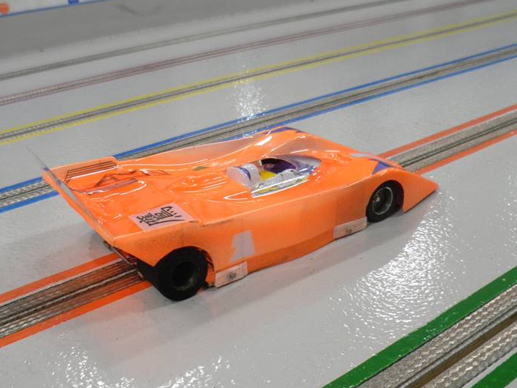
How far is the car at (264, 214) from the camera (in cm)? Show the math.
Edge pixels: (102, 239), (433, 182)
Real span: about 15.7 cm
Apparent span = sqrt((433 - 102)^2 + (239 - 182)^2) = 336 px
Focal length: about 620 px
Distance = focal length * real span / apparent span = 620 * 15.7 / 336 = 29.0 cm
